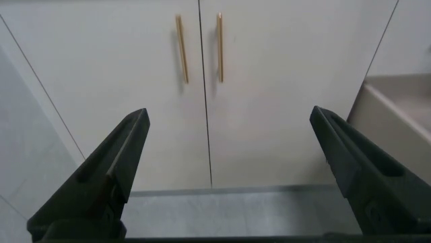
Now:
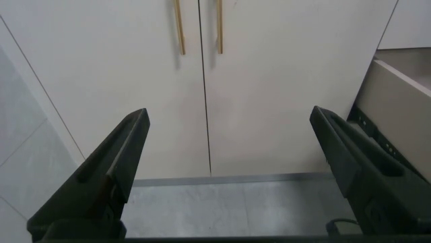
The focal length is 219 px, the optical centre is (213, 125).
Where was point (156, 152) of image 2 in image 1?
[160, 167]
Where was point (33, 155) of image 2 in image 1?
[47, 173]
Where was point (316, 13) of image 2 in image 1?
[310, 45]
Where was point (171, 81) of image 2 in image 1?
[175, 104]
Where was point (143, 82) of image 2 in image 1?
[149, 105]
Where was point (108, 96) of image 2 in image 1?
[116, 118]
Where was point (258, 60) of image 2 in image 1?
[256, 86]
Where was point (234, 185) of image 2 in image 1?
[234, 195]
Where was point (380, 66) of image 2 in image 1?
[368, 91]
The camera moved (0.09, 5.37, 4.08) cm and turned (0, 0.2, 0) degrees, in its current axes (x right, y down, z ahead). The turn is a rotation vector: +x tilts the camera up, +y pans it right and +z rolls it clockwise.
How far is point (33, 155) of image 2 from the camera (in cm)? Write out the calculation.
In image 1: (47, 173)
Lens distortion: small
Corrected for the turn = (47, 173) rotated by (0, -0.2, 0) degrees = (46, 173)
Disparity in y = 173 − 155 = 18 px
Pixels from centre = 173 − 125 = 48 px
Depth = (focal length × move down − pixels from centre × move ahead) ÷ disparity = (219 × 5.37 − 48 × 4.08) ÷ 18 = (1176.03 − 195.84) ÷ 18 = 980.19 ÷ 18 = 54.5 cm
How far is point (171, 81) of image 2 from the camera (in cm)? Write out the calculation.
In image 1: (175, 104)
Lens distortion: small
Corrected for the turn = (175, 104) rotated by (0, -0.2, 0) degrees = (174, 104)
Disparity in y = 104 − 81 = 23 px
Pixels from centre = 104 − 125 = -21 px
Depth = (focal length × move down − pixels from centre × move ahead) ÷ disparity = (219 × 5.37 − (-21) × 4.08) ÷ 23 = (1176.03 − (-85.68)) ÷ 23 = 1261.71 ÷ 23 = 54.9 cm
